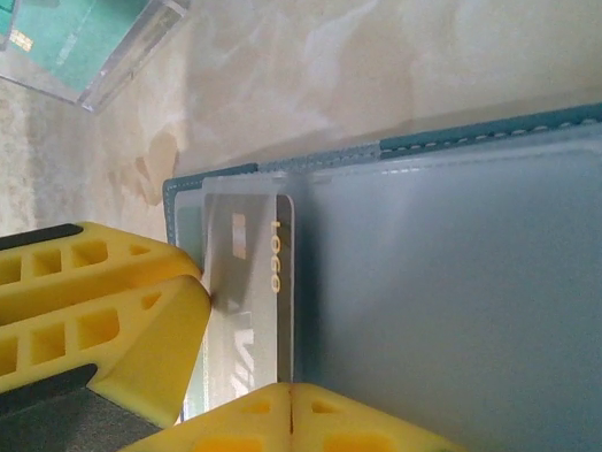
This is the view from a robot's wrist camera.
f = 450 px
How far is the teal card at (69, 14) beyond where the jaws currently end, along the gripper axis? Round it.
10 cm
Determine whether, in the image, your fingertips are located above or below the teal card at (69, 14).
Below
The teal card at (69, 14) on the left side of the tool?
Yep
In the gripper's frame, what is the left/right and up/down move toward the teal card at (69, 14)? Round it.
8 cm left / 7 cm up
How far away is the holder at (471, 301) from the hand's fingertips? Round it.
4 cm
